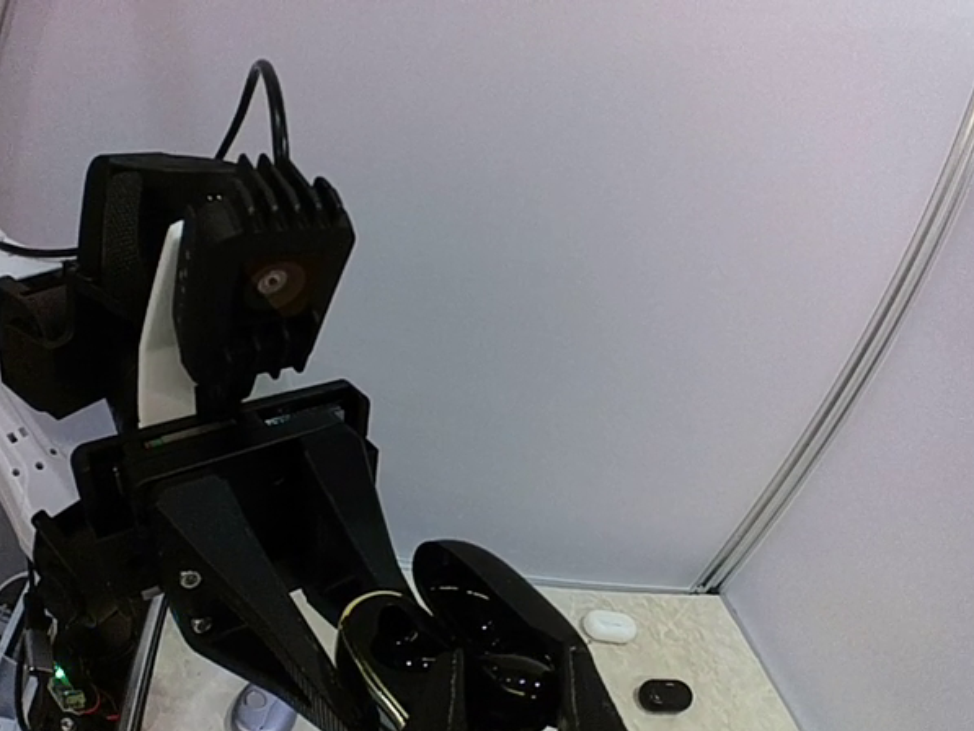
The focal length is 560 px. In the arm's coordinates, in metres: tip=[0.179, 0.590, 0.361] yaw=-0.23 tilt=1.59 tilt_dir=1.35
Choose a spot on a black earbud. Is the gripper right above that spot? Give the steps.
Black earbud: pixel (519, 692)
Where the gripper would land: (511, 676)
Error right in the picture ≈ 0.001 m
Error up in the picture ≈ -0.004 m
Picture right, in the arm's axes = (cos(yaw), sin(yaw)) = (cos(-0.23), sin(-0.23)) = (0.974, -0.228)
Picture up, in the arm's axes = (-sin(yaw), cos(yaw)) = (0.228, 0.974)
Move = error right · picture right + error up · picture up = 0.001 · (0.974, -0.228) + (-0.004) · (0.228, 0.974) = (0.000, -0.004) m
Target = tip + move = (0.179, 0.590) + (0.000, -0.004) = (0.179, 0.586) m
Distance to move = √(0.000² + (-0.004)²) = 0.004 m
Lined up (within 0.02 m)? 0.004 < 0.02, so yes
